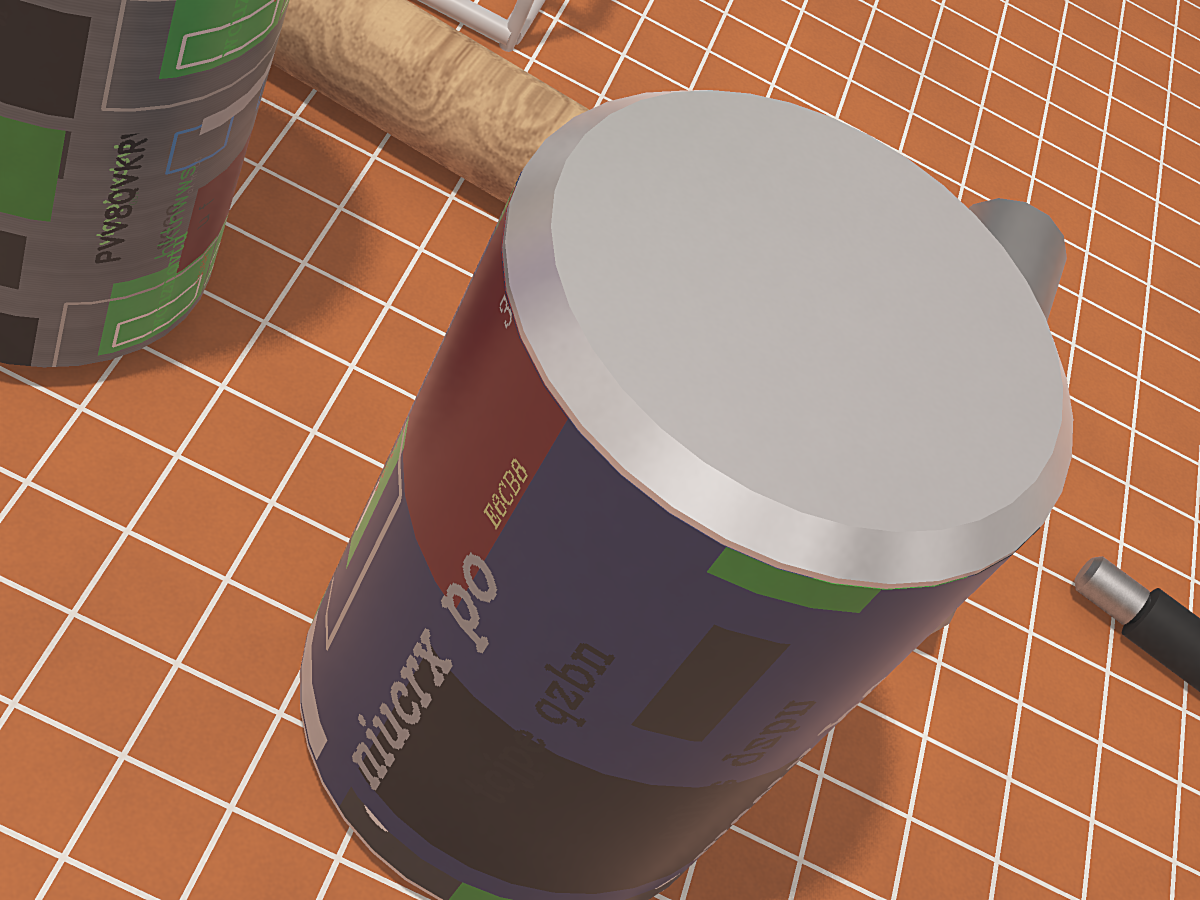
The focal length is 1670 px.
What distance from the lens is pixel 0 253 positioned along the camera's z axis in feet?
0.827

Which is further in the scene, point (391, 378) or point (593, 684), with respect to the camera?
point (391, 378)

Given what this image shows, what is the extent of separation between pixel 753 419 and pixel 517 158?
0.162m

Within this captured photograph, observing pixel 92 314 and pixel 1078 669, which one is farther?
pixel 1078 669

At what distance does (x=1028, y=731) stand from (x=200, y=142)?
184mm

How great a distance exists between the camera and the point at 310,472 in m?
0.289

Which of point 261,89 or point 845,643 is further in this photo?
point 261,89

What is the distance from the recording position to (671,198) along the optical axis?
19.5 cm

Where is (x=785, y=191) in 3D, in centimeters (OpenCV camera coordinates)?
(2.3, -3.2, 20.3)

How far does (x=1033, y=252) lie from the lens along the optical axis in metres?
0.359

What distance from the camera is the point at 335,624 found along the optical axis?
242mm

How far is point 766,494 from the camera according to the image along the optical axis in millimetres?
173

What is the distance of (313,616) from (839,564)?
0.403 ft

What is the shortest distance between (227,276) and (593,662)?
14.4 centimetres

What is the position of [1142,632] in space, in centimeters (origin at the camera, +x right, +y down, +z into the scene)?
(10.8, 3.6, 33.2)

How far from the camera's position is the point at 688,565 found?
177 mm

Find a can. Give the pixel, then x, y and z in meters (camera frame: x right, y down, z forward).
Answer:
[674, 496], at (0.008, 0.005, 0.173)

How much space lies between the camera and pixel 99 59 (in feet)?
0.735
